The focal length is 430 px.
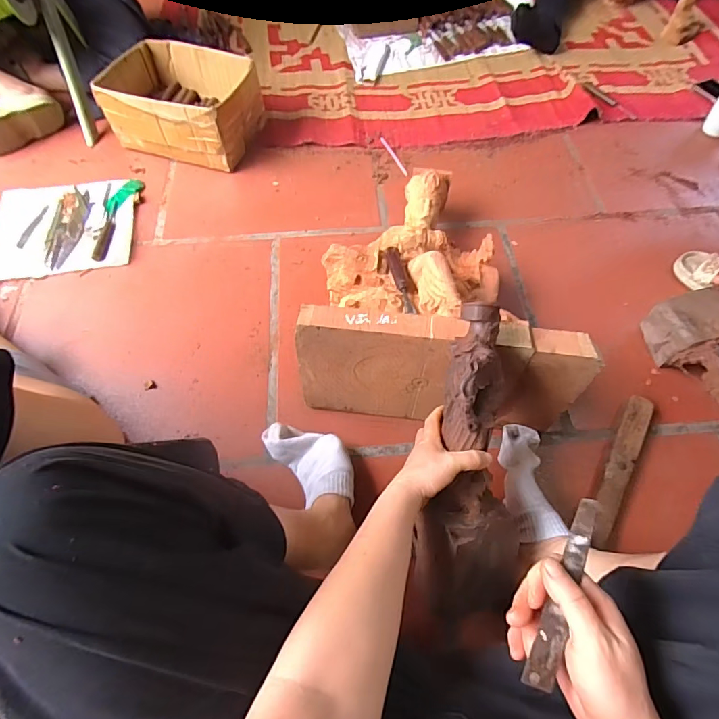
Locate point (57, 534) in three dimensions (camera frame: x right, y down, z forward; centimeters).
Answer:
(-17.9, 10.4, 25.5)

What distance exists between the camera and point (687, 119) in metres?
1.163

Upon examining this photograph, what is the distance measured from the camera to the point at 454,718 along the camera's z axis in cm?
30.9

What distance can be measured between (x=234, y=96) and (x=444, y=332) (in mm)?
806

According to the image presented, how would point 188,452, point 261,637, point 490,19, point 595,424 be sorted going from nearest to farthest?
1. point 261,637
2. point 188,452
3. point 595,424
4. point 490,19

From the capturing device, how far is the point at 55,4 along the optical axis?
103.4 cm

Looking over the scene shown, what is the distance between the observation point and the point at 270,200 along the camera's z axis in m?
1.026

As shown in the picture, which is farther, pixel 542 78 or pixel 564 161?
pixel 542 78

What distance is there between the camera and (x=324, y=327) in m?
0.573

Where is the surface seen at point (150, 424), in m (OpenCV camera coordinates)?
(-0.368, 0.114, 0.757)

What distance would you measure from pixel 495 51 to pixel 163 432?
1.448 meters

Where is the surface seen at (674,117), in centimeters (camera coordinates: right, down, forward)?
(85.6, -65.7, 117.1)

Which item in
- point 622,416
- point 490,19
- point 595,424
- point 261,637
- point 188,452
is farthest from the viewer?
point 490,19

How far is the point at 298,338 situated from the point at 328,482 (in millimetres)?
213

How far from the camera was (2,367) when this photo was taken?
15.79 inches

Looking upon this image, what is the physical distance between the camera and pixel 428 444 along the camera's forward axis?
512 mm

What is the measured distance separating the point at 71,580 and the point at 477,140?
1221mm

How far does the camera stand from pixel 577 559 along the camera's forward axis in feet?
1.101

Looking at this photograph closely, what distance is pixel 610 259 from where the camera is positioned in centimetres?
92.9

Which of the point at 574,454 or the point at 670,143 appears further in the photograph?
the point at 670,143

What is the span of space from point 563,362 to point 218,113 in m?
0.885

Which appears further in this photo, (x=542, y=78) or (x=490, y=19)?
(x=490, y=19)

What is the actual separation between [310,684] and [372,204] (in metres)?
0.941
